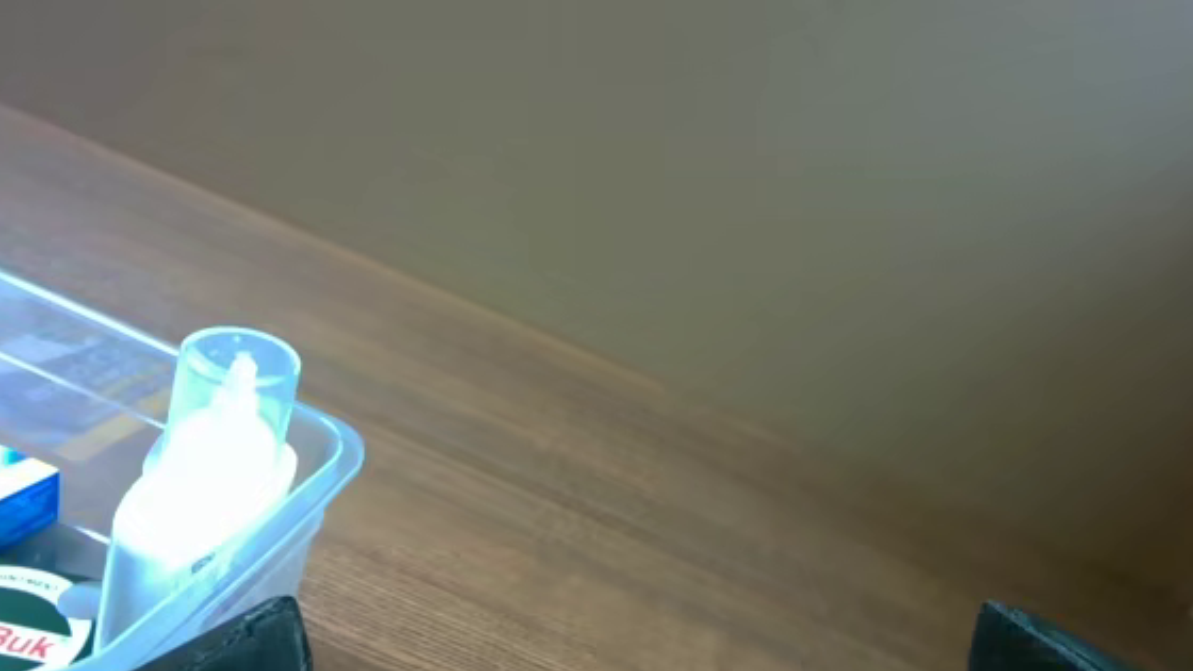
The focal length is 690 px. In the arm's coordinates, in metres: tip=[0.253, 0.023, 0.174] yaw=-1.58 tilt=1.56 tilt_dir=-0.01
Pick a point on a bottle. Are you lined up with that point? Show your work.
Bottle: at (197, 480)
Where the gripper would land, going straight down: below the image
Gap right in the image ~ -0.106 m
Gap up in the image ~ 0.088 m
Image right, in the arm's axes = (cos(yaw), sin(yaw)) = (cos(-1.58), sin(-1.58)) = (-0.009, -1.000)
Image up, in the arm's axes = (-sin(yaw), cos(yaw)) = (1.000, -0.009)
Move = gap right * image right + gap up * image up = -0.106 * (-0.009, -1.000) + 0.088 * (1.000, -0.009) = (0.089, 0.105) m
Goal = tip + move = (0.253, 0.023) + (0.089, 0.105) = (0.342, 0.128) m
Length of the move = sqrt(0.089**2 + 0.105**2) = 0.138 m
Lined up (within 0.02 m)? 0.138 >= 0.02, so no
